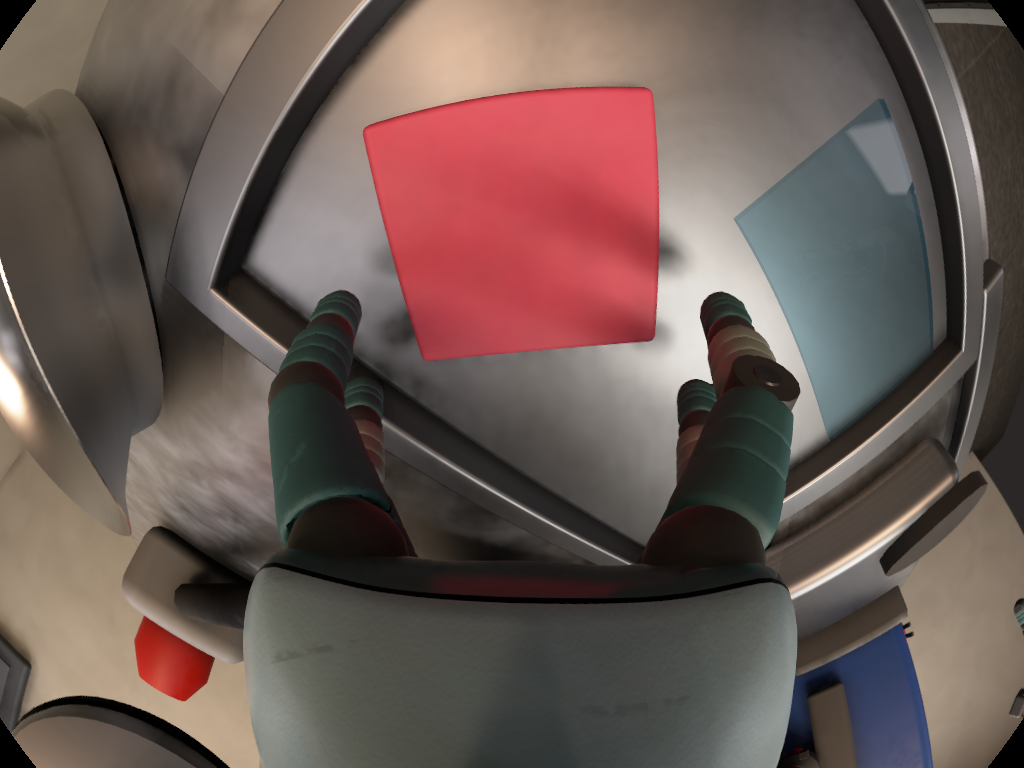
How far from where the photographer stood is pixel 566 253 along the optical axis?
0.408 feet

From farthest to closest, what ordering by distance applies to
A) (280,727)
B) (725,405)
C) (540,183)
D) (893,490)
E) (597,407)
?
(893,490)
(597,407)
(540,183)
(725,405)
(280,727)

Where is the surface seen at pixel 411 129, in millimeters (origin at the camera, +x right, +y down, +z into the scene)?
(-33, -85, 99)

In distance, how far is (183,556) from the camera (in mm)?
390

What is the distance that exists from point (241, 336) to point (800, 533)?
484mm

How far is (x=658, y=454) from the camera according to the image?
195mm

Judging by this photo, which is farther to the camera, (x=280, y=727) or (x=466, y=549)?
(x=466, y=549)

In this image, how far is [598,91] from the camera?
3.52 inches

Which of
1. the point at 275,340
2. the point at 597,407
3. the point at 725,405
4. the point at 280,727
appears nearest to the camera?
the point at 280,727

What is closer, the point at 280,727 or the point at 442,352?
the point at 280,727

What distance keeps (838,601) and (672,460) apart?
459 mm

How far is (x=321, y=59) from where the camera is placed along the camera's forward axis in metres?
0.074

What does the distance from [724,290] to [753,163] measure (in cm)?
5.6

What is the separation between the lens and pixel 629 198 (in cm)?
11.1

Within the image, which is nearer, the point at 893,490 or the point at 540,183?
the point at 540,183

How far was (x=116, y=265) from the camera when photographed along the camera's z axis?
0.389 ft

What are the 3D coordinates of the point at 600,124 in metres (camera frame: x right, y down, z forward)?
(0.029, -0.084, 0.096)

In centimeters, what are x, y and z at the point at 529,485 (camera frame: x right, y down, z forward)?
(1.0, 6.0, 21.3)

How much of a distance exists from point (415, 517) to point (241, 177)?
0.842 feet

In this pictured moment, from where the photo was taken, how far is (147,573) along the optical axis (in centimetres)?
32.0

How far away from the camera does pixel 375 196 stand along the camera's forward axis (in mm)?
120

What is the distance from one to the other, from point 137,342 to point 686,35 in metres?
0.330

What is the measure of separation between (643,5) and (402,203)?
0.114m
